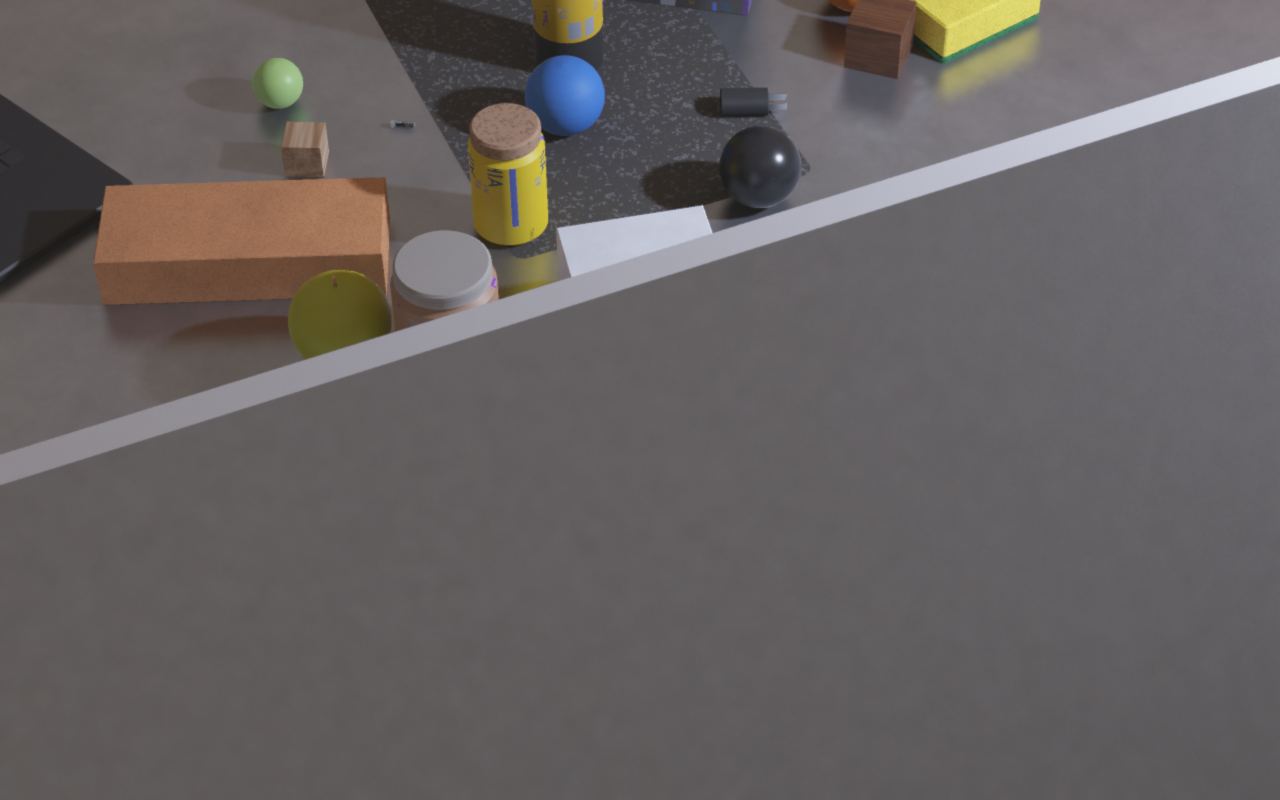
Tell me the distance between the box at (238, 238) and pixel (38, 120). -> Around 27 cm, point to point.
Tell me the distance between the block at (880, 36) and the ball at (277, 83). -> Around 51 cm, point to point.
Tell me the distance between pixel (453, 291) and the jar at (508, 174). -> Around 17 cm, point to point.
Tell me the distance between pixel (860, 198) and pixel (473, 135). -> Around 63 cm, point to point.
